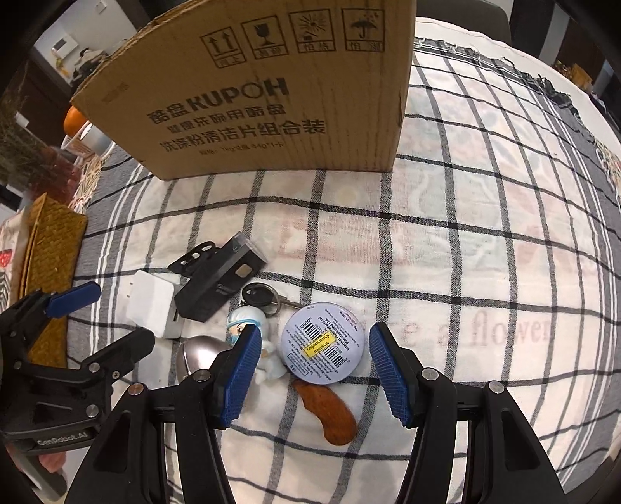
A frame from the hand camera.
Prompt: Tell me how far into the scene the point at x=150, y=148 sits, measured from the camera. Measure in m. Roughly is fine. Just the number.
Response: 0.15

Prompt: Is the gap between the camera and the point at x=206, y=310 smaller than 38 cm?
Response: yes

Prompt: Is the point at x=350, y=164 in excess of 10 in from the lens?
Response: no

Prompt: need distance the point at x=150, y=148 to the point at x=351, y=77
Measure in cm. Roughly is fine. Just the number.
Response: 17

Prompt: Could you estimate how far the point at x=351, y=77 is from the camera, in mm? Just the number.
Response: 87

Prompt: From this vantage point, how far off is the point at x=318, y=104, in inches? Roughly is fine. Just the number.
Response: 4

